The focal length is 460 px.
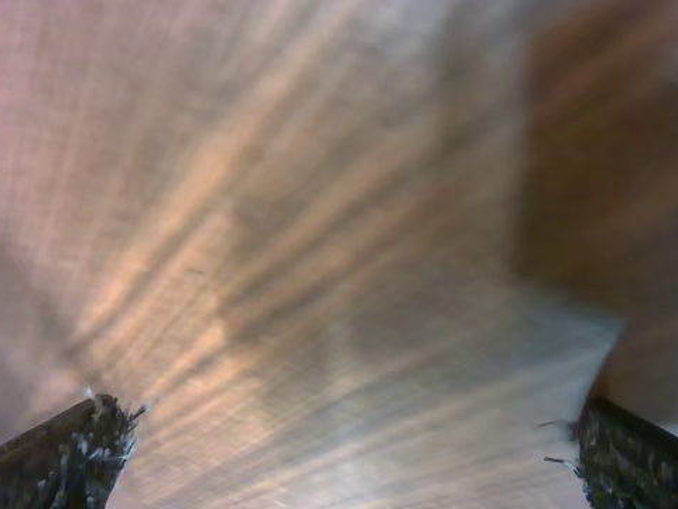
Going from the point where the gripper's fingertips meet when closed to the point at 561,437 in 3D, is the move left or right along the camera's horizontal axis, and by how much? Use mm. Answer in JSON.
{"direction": "right", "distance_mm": 46}

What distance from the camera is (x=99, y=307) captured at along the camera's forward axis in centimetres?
15.5

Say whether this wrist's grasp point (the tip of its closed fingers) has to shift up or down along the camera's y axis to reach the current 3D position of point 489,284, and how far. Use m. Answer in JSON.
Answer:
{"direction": "up", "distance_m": 0.028}

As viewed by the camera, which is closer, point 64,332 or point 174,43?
point 174,43

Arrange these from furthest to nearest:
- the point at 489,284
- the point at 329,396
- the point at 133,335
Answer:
the point at 133,335 > the point at 329,396 > the point at 489,284

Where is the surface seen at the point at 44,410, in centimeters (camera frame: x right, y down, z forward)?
(-13.2, 7.0, 21.1)

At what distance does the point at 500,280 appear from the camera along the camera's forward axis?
0.297 ft

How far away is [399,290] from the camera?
0.334 ft

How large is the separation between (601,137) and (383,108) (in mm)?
38

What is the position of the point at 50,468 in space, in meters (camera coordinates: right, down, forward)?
(-0.045, 0.033, 0.073)

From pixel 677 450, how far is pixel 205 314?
0.369 ft

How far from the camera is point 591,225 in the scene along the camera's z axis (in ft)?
0.257

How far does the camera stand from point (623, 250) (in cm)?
7.8

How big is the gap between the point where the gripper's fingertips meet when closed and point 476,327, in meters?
0.032

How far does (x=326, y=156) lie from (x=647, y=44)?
58 mm

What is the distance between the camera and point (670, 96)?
0.066 meters

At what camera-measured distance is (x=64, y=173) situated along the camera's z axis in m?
0.132

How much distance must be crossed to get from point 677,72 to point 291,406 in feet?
0.391

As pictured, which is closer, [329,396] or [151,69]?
[151,69]

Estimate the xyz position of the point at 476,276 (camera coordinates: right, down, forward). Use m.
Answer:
(0.028, 0.004, 0.092)

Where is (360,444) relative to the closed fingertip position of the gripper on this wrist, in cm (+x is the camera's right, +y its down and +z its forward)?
(0.2, 2.0, 3.6)

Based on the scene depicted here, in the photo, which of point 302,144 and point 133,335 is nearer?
point 302,144

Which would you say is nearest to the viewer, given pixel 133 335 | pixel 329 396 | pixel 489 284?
pixel 489 284

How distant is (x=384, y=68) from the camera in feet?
0.269

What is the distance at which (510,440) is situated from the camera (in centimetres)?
10.7

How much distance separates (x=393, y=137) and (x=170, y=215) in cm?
6.6

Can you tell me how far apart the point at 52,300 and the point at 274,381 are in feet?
0.298
